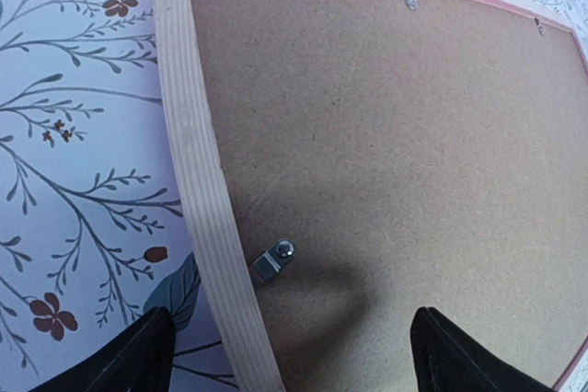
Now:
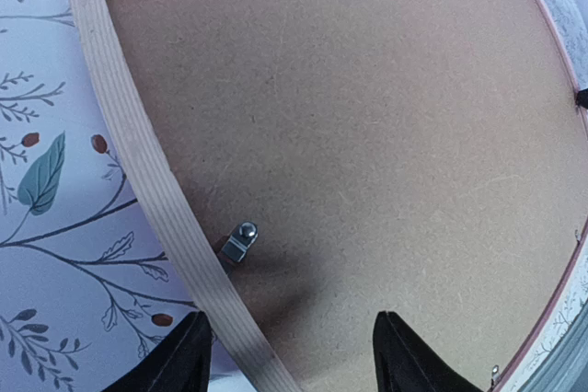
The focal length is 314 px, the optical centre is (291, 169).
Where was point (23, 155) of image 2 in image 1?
[148, 271]
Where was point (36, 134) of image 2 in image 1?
[163, 249]
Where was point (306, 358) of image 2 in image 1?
out of view
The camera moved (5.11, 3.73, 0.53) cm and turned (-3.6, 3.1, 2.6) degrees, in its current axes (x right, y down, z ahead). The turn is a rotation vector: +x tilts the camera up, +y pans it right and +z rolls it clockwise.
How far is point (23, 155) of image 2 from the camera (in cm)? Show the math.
In image 1: (148, 271)
Lens distortion: too large to triangulate
Depth by eye ≈ 9.1 cm
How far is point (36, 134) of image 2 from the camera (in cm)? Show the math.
In image 1: (163, 249)
Lens distortion: too large to triangulate
Depth by eye ≈ 9.4 cm
